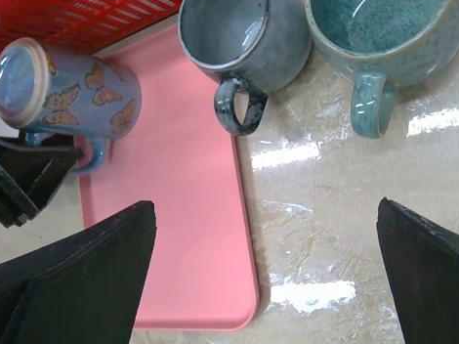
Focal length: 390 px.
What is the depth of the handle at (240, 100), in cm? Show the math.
Actual size ≈ 4.1 cm
Endpoints: (226, 129), (249, 84)
Apparent size = √((249 - 226)² + (129 - 84)²) = 51 px
Depth = focal length × actual size / apparent size = 390 × 4.1 / 51 = 31.4 cm
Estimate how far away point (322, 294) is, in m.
0.327
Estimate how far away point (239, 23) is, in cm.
34.1
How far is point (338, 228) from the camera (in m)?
0.322
